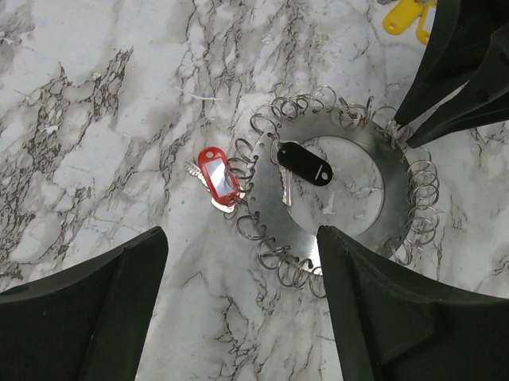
**Do I correct left or right to get aligned with the yellow tag at (394,28)?**
right

**Sideways move to line up with the red-tagged key at (212,160), please.**
left by 0.027 m

**Depth of the red-tagged key at (212,160) from the viewer?**
about 0.243 m

**How much more forward travel do the fingers need to be level with the black-tagged key at (294,156)?**
about 0.099 m

**Would the gripper still be short of the yellow tag at (394,28) after advancing 0.1 m in the direction it points?**
yes

